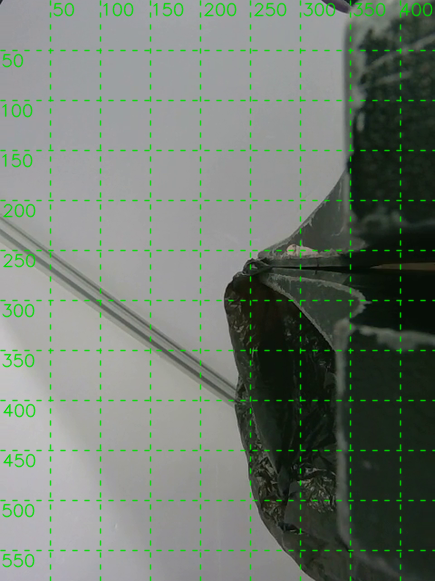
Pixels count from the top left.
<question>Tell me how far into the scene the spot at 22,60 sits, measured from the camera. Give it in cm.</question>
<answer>~56.2 cm</answer>
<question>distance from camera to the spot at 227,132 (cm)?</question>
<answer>~61.9 cm</answer>
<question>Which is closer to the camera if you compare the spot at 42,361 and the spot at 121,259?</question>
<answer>the spot at 42,361</answer>
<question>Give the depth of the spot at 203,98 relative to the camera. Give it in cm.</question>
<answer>~59.5 cm</answer>
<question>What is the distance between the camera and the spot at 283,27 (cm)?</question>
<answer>~55.6 cm</answer>
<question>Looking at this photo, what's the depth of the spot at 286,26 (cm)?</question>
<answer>~55.6 cm</answer>
